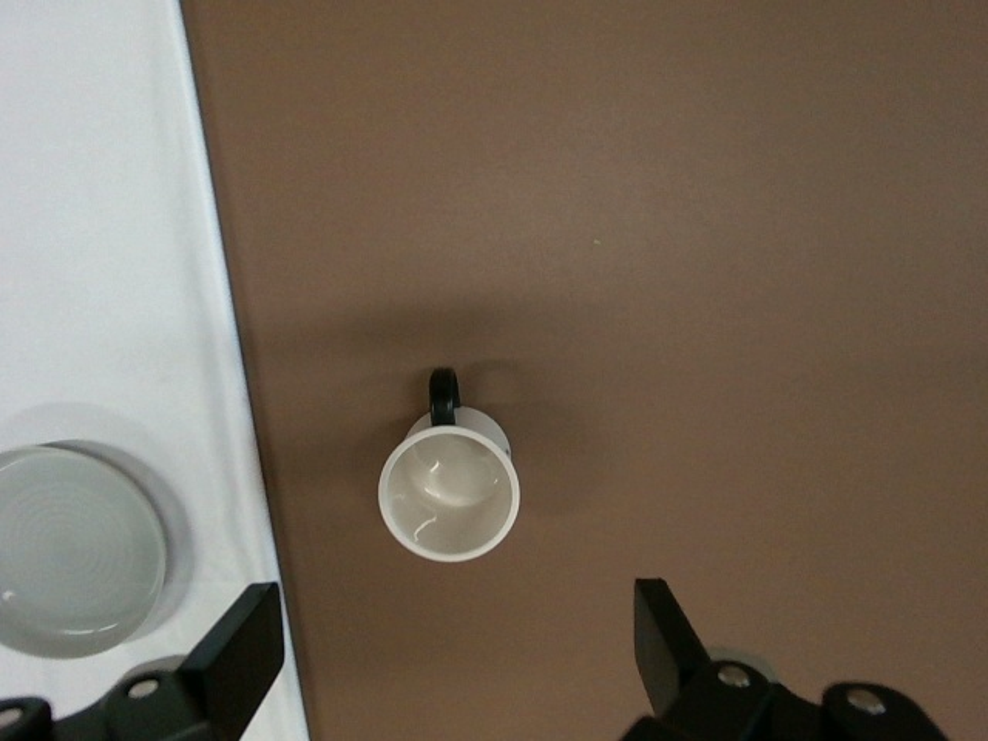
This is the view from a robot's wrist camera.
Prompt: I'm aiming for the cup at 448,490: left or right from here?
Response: left

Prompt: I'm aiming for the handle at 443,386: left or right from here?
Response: left

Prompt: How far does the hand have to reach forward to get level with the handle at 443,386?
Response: 27.6cm

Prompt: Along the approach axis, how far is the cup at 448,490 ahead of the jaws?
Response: 31.9cm

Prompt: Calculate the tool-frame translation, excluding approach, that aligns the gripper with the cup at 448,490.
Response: left by 2.7cm, down by 7.3cm

